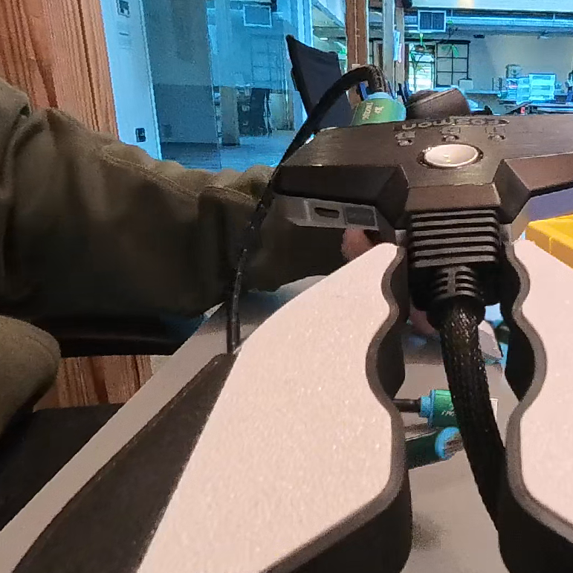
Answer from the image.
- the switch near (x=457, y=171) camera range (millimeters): 145
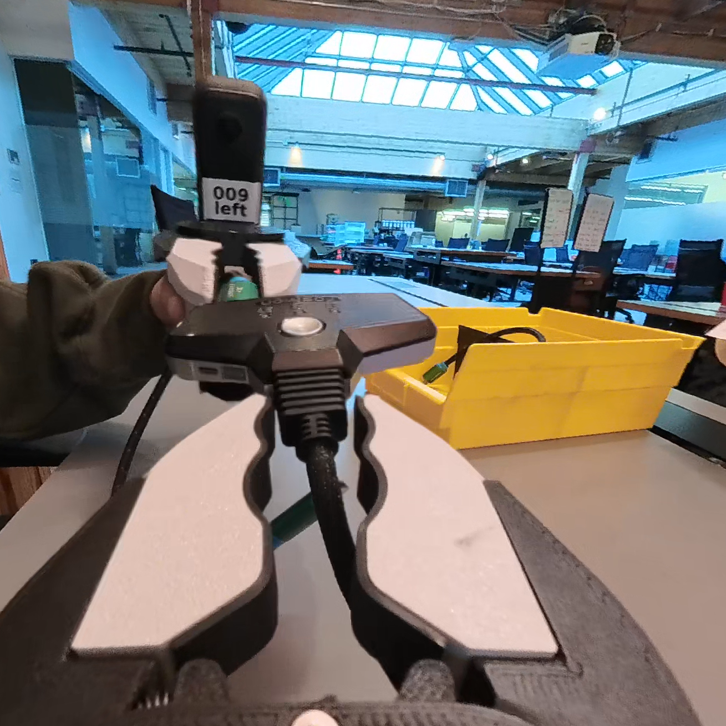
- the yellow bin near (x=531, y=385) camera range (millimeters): 423
